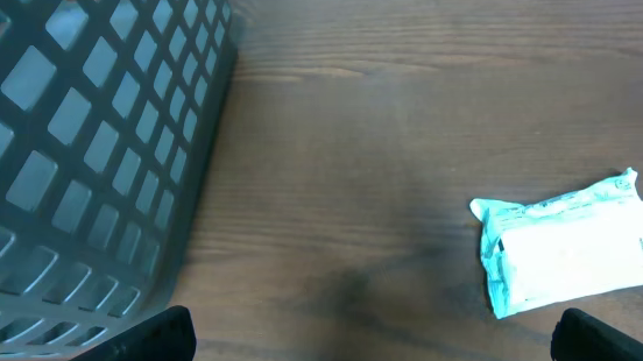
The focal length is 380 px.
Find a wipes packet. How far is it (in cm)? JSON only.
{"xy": [573, 246], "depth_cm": 23.8}
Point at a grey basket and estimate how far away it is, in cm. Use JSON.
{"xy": [115, 54], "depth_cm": 19.9}
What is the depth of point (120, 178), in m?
0.206
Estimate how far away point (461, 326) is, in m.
0.244
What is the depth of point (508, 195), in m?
0.286
